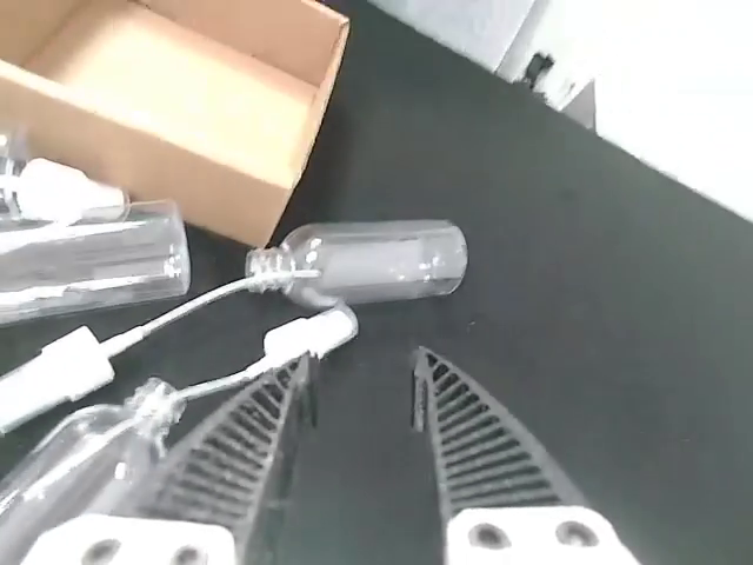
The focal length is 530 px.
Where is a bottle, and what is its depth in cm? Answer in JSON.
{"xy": [354, 264], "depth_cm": 25.4}
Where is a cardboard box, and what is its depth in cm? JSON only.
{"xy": [190, 102], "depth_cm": 30.0}
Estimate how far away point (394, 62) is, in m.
0.388
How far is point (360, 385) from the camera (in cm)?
25.6
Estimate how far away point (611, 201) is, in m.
0.399
